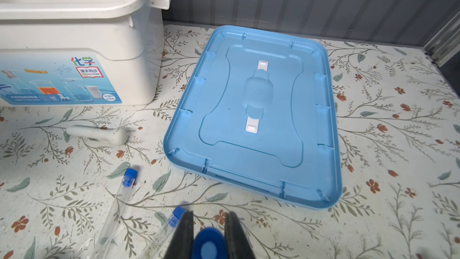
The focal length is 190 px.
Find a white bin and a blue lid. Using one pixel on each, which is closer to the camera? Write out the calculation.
White bin: pixel (54, 35), depth ≈ 21.7 cm
Blue lid: pixel (252, 133), depth ≈ 30.2 cm
Depths: 21.7 < 30.2
Closer: white bin
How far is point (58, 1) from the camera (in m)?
0.379
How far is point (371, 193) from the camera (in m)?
0.256
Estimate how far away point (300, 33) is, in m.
0.499
